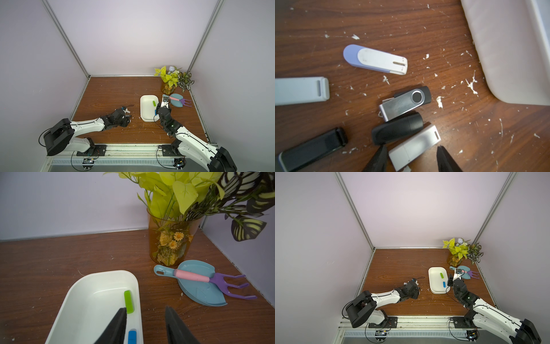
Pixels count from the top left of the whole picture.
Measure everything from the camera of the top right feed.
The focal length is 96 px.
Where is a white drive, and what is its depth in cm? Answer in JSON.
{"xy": [414, 145], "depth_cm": 10.0}
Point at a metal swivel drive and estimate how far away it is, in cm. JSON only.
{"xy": [404, 102], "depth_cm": 9.6}
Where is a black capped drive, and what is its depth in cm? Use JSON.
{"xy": [397, 131], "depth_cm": 9.3}
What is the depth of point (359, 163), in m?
0.089
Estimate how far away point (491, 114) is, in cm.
14.7
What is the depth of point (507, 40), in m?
0.103
